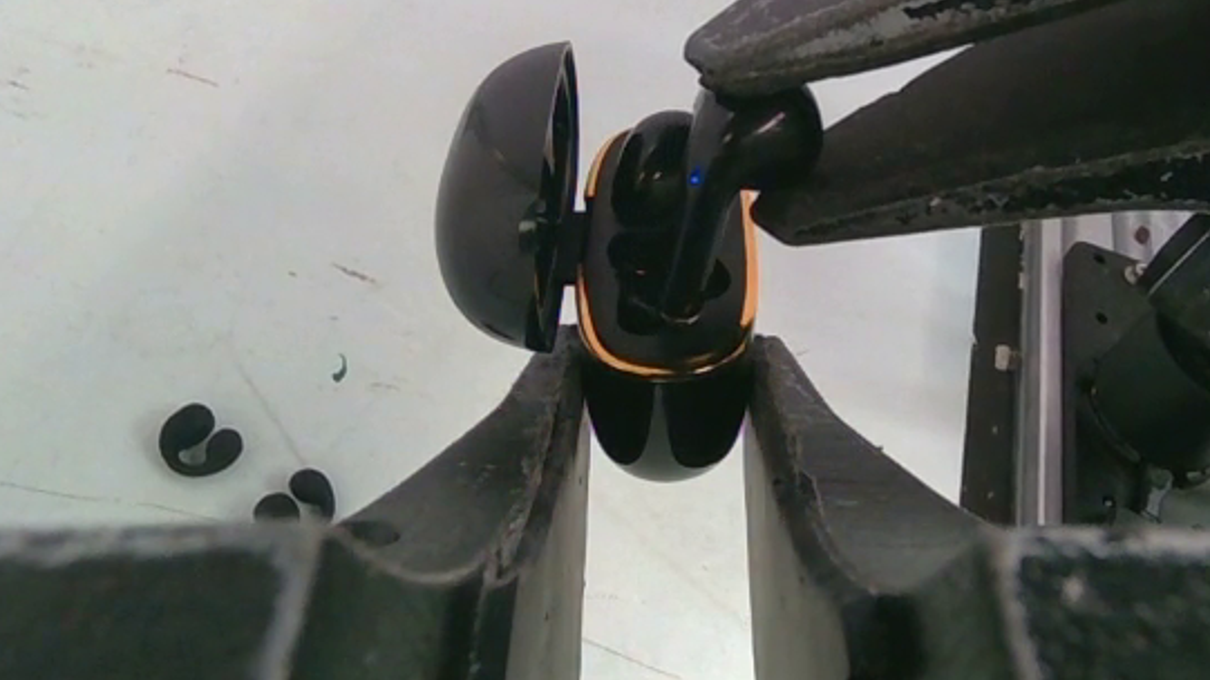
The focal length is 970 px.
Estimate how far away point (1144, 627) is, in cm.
3.3
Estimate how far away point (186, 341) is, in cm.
36.5
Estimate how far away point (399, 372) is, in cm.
37.7
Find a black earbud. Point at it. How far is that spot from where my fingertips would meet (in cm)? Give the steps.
Where the fingertips would meet: at (677, 354), depth ≈ 14.9 cm
Black earbud: at (202, 448), depth ≈ 33.7 cm
Ahead = object depth - fingertip depth = 33.7 - 14.9 = 18.8 cm
Right of the fingertips ≈ -17.1 cm
Down from the fingertips ≈ 5.6 cm
Total distance = √(ahead² + right² + down²) = √(18.8² + (-17.1)² + 5.6²) = 26.0 cm
